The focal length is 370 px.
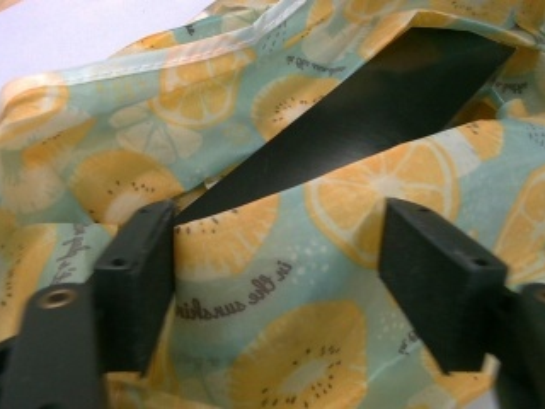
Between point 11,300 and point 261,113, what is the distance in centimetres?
12.4

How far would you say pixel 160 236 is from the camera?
0.259 ft

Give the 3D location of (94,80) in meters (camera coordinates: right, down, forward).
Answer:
(-0.056, -0.039, 0.111)

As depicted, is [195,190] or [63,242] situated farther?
[195,190]

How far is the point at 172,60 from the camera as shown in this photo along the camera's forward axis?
0.138 meters

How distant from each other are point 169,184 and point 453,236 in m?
0.104

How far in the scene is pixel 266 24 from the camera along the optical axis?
16.5 cm

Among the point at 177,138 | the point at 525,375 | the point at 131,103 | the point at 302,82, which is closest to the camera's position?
the point at 525,375

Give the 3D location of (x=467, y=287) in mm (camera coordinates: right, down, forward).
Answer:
(34, 15, 68)

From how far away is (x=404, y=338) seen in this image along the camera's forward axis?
103mm

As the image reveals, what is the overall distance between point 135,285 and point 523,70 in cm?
22.0

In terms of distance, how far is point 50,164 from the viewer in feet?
0.344

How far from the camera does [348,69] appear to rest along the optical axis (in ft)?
0.587

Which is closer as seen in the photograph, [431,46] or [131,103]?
[131,103]

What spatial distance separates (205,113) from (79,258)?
0.279 feet

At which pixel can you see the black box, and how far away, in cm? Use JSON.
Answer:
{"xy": [380, 103], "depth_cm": 16.7}

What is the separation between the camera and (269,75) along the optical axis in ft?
0.566

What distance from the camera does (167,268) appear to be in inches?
3.28
